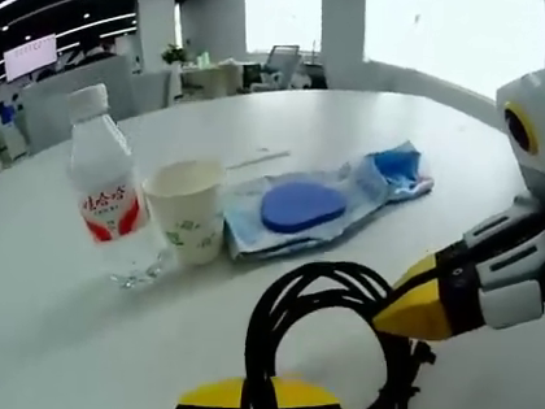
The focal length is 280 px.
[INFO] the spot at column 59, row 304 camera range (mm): 216
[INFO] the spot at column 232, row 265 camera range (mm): 255
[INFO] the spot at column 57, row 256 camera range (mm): 279
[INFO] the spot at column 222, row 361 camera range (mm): 175
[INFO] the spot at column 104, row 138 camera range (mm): 170
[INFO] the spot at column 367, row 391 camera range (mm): 148
